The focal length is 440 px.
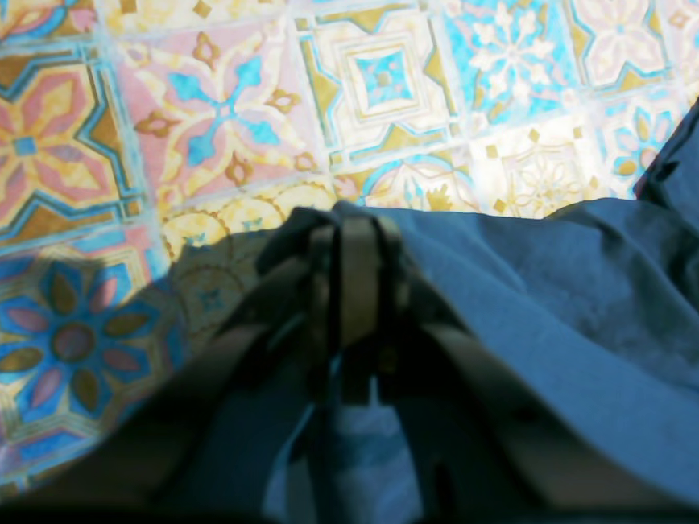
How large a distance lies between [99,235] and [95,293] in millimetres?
27

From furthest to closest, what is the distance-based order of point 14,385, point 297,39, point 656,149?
point 656,149 → point 297,39 → point 14,385

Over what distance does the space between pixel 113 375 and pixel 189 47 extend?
6.47 inches

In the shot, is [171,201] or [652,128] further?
[652,128]

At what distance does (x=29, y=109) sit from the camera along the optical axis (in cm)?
20.4

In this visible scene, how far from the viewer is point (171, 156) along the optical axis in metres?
0.215

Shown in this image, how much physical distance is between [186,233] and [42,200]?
6.3 cm

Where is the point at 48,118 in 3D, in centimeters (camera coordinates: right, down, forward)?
(-13.9, -6.6, 20.5)

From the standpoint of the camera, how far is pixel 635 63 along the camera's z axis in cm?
29.7

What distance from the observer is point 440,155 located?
25.3cm

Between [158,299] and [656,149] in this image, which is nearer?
[158,299]

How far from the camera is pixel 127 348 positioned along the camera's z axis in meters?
0.202

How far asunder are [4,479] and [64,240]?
0.106m

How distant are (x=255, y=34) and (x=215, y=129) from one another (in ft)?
0.187

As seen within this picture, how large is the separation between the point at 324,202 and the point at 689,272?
8.83 inches

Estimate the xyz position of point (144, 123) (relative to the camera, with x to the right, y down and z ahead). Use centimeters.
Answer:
(-9.9, -6.7, 21.4)

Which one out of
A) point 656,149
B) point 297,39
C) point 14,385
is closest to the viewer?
point 14,385

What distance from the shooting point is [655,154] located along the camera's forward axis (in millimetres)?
294

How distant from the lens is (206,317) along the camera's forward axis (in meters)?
0.212

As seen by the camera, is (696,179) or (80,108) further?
(696,179)

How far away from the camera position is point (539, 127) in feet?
0.895

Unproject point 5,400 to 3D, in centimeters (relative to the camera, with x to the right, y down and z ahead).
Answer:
(-14.9, 6.0, 18.8)

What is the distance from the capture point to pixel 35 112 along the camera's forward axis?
8.03 inches
